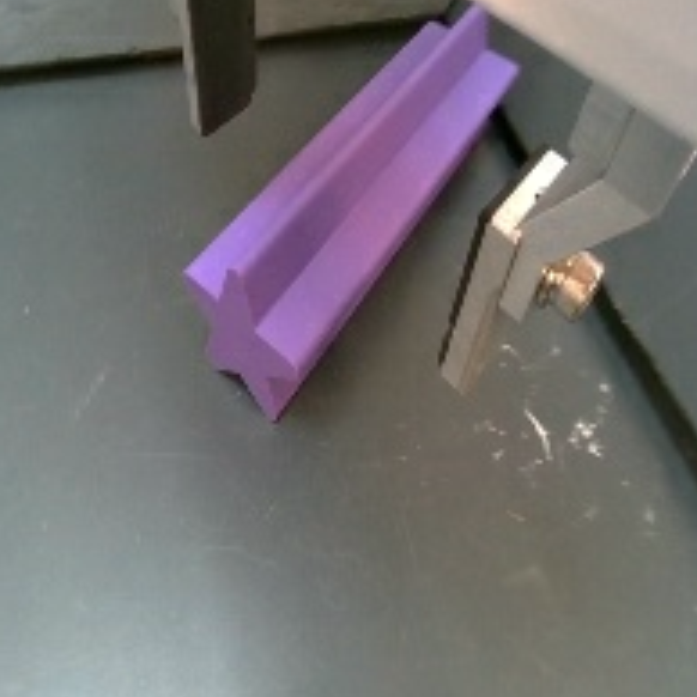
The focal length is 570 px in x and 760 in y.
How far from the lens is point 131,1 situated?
0.242 m

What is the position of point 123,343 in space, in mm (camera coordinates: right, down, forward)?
(-74, -1, 180)

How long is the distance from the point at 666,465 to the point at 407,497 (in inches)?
3.25

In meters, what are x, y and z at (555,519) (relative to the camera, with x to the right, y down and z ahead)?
(0.059, 0.037, 0.169)

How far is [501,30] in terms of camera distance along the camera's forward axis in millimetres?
266

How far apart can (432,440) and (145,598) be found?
9.0cm

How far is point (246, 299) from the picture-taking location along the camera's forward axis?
149 millimetres

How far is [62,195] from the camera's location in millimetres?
209

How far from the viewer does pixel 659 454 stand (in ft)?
0.606

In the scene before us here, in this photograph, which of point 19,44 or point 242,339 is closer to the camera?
point 242,339

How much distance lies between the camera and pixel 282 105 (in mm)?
251

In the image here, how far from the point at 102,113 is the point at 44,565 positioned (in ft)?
0.507

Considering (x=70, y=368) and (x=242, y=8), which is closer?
(x=242, y=8)

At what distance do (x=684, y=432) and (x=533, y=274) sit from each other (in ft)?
0.353

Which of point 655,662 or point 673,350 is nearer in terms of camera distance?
point 655,662

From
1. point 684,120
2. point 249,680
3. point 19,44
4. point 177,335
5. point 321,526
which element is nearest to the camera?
point 684,120

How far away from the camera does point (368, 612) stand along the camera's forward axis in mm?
150

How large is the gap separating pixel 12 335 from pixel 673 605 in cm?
20.7

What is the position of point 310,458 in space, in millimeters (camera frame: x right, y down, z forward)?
(-12, 25, 169)

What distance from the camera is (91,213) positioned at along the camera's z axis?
0.676 ft

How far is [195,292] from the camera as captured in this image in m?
0.163

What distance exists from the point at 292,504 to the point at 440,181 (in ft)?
0.328

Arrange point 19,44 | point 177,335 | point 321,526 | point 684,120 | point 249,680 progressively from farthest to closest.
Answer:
point 19,44 > point 177,335 > point 321,526 > point 249,680 > point 684,120
